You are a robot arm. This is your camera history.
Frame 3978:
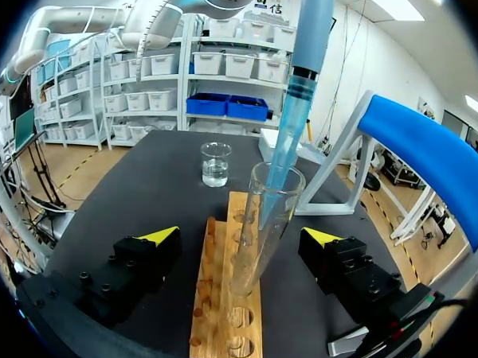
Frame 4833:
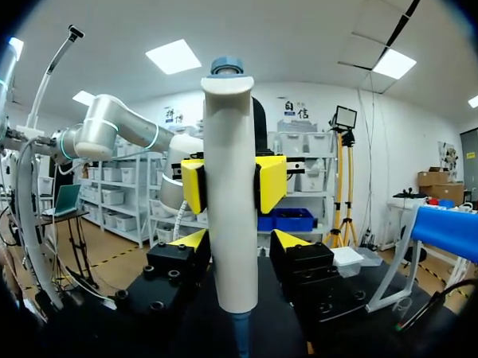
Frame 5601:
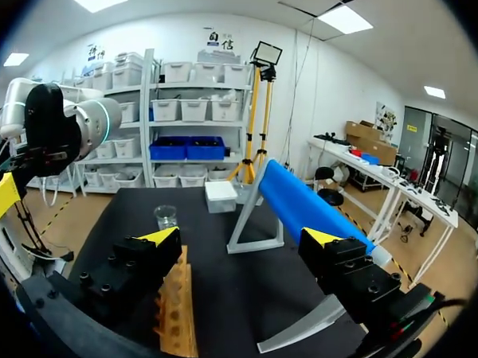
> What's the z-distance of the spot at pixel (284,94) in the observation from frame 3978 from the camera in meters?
1.92 metres
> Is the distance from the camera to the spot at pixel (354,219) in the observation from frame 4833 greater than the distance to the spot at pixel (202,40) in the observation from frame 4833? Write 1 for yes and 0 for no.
1
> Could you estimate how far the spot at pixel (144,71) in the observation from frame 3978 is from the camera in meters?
1.38 metres
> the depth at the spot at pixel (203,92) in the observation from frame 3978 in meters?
2.00 metres
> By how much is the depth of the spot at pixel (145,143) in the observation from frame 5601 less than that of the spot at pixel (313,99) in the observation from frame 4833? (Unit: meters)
0.54 metres
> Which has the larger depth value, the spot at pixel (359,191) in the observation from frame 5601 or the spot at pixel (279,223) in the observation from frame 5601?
the spot at pixel (359,191) in the observation from frame 5601
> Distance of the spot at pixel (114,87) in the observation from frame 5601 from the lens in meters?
1.30 metres
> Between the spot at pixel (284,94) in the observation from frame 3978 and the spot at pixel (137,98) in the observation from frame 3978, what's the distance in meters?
1.83 metres
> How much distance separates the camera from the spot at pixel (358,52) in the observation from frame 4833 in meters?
1.21 metres
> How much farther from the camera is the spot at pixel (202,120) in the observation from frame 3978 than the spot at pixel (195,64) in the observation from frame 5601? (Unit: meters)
0.60 metres
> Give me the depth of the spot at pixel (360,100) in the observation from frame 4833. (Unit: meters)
2.01 metres
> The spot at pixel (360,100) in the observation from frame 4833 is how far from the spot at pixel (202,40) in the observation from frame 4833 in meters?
2.53 metres
